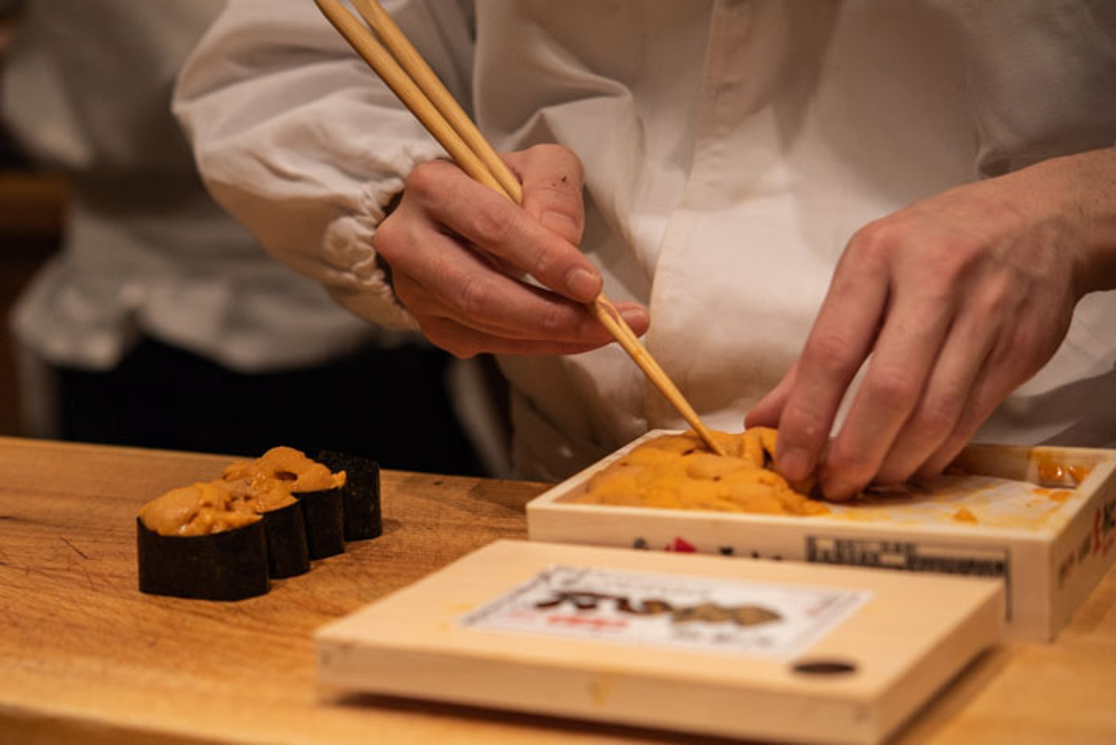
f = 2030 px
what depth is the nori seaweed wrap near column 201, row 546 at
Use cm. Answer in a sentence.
Along the camera's viewing axis, the nori seaweed wrap near column 201, row 546 is 72.4 cm out.
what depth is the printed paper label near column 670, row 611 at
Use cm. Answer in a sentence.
Along the camera's viewing axis, the printed paper label near column 670, row 611 is 63.5 cm out.
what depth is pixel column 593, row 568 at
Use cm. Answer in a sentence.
Along the camera's viewing axis, pixel column 593, row 568 is 68.1 cm out.
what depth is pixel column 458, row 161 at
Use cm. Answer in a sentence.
Along the camera's viewing axis, pixel column 458, row 161 is 79.1 cm out.
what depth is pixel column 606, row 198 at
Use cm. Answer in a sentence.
Along the camera's viewing axis, pixel column 606, row 198 is 89.9 cm out.
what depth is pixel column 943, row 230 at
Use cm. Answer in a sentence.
Along the camera's viewing axis, pixel column 943, row 230 is 71.4 cm out.
